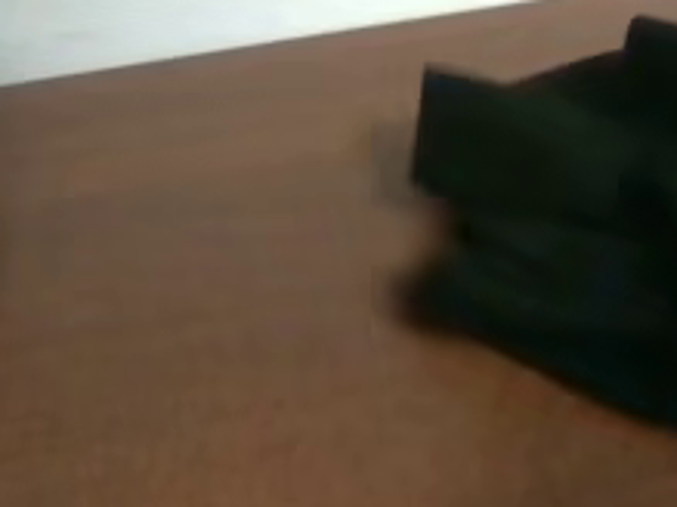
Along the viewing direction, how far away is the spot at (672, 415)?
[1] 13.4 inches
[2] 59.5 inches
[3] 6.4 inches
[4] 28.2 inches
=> [1] 13.4 inches
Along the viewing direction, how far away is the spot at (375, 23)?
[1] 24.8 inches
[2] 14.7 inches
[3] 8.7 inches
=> [1] 24.8 inches
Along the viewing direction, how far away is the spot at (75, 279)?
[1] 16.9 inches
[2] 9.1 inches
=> [1] 16.9 inches
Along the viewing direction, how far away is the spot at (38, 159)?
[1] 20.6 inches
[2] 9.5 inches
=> [1] 20.6 inches
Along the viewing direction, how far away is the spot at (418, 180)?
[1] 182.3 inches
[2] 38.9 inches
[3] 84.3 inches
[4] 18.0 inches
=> [4] 18.0 inches
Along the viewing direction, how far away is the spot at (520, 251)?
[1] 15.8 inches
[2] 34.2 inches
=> [1] 15.8 inches
